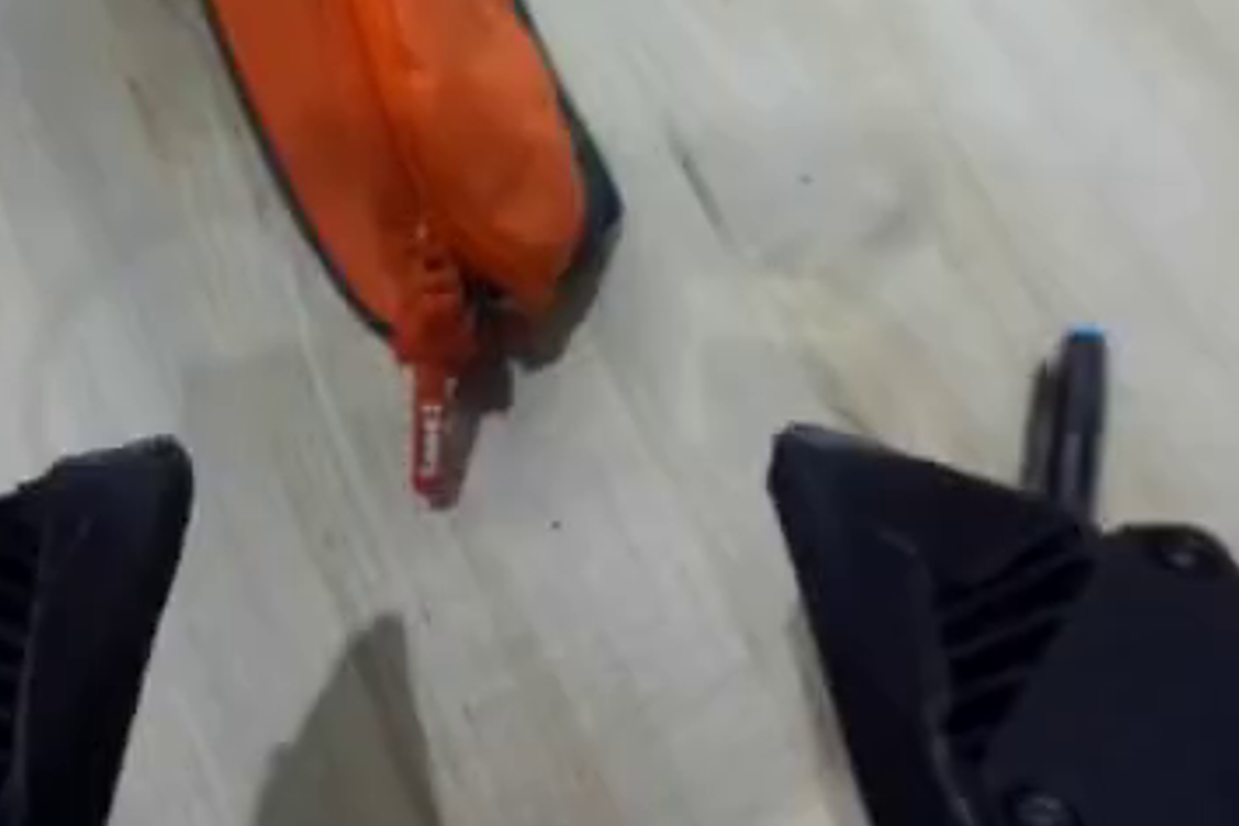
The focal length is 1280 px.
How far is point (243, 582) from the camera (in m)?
0.331
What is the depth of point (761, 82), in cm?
35.7
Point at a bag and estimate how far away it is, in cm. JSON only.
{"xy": [372, 22], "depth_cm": 27.6}
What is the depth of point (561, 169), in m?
0.308
